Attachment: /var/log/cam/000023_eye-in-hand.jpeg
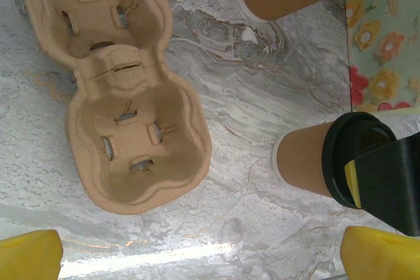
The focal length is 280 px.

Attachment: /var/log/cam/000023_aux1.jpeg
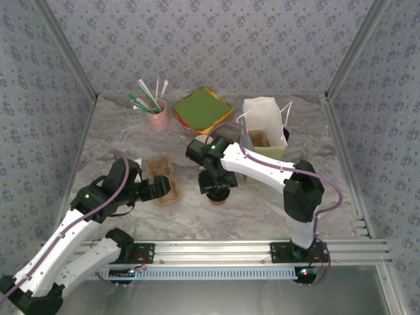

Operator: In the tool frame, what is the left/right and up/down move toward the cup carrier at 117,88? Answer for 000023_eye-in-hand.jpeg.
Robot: Approximately 6.0 centimetres left and 1.6 centimetres up.
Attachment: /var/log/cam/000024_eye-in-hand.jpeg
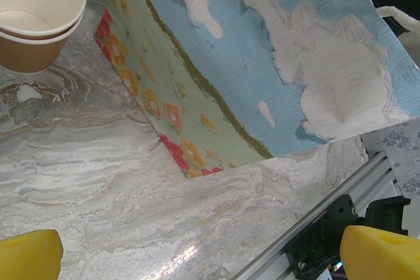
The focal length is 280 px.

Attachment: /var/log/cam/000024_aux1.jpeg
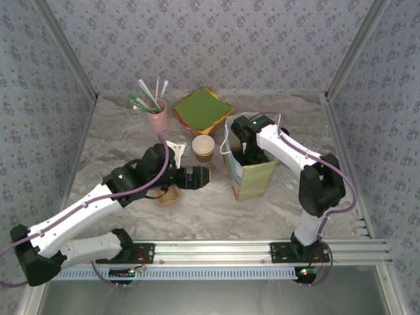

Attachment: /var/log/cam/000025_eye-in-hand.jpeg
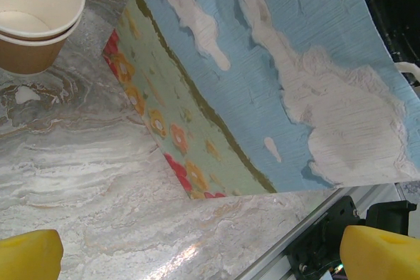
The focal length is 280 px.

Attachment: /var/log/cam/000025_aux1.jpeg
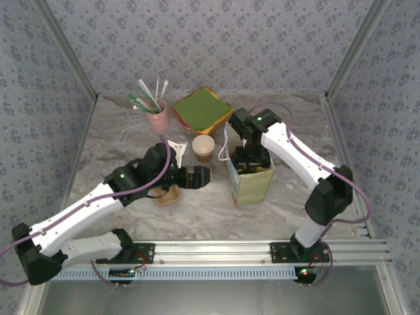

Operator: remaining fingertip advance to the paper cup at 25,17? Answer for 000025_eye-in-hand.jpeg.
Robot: 23.1 centimetres forward.
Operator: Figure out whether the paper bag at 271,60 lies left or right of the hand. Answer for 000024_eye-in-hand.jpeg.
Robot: The answer is right.
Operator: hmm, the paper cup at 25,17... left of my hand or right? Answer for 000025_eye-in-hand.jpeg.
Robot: My answer: left.
